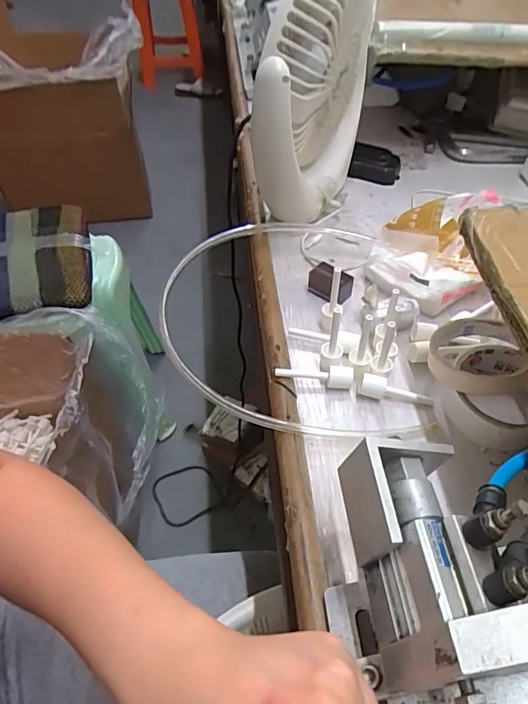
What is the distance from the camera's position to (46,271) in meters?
0.928

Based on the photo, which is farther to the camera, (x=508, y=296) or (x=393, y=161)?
(x=393, y=161)

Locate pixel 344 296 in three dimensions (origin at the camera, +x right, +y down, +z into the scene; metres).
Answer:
(0.082, -0.051, 0.460)

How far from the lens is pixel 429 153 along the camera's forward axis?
26.14 inches

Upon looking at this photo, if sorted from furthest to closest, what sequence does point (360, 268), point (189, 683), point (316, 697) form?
point (360, 268) > point (189, 683) > point (316, 697)

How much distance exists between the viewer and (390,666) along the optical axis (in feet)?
0.630

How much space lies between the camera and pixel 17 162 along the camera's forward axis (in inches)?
66.01

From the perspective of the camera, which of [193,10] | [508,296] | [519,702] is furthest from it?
[193,10]

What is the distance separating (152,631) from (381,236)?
1.420 ft

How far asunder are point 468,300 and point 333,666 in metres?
0.400

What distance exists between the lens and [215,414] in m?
1.126

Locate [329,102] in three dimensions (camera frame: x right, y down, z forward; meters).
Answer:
(0.069, -0.240, 0.490)

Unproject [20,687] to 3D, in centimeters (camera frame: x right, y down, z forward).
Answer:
(-18.3, 25.5, 33.7)

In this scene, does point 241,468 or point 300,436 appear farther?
point 241,468

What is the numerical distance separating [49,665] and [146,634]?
0.777 feet

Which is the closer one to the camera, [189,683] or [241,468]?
[189,683]

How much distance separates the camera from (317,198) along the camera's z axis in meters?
0.546

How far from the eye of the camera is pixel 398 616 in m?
0.200

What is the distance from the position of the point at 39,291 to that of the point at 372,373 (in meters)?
0.719

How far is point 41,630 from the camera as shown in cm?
36.9

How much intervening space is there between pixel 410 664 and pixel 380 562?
0.049 m

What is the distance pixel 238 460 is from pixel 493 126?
0.815 m

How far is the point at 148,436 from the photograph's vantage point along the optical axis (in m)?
0.850
